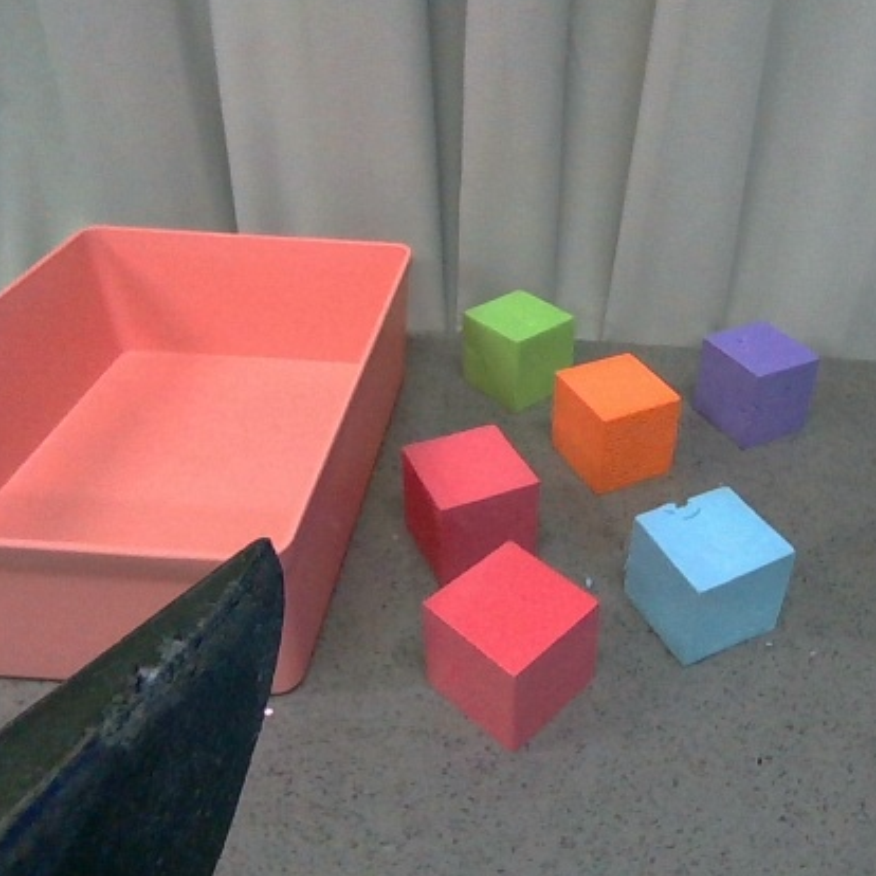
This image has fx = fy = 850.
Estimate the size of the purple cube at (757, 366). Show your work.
Physical span ≈ 9.5 cm
Opposite edges: (746, 448), (764, 322)
Span in pixels = sqrt((764 - 746)^2 + (448 - 322)^2) = 127 px
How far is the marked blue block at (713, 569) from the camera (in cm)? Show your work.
Physical span ≈ 8.8 cm
Opposite edges: (634, 602), (785, 540)
Span in pixels = sqrt((785 - 634)^2 + (602 - 540)^2) = 163 px
Depth = focal length * physical span / span in pixels = 850 * 8.8 / 163 = 45.9 cm
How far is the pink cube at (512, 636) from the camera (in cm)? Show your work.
Physical span ≈ 8.0 cm
Opposite edges: (450, 699), (568, 581)
Span in pixels = sqrt((568 - 450)^2 + (699 - 581)^2) = 167 px
Depth = focal length * physical span / span in pixels = 850 * 8.0 / 167 = 40.7 cm
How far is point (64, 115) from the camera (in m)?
0.626
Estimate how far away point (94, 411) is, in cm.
59.6
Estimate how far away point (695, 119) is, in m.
0.606
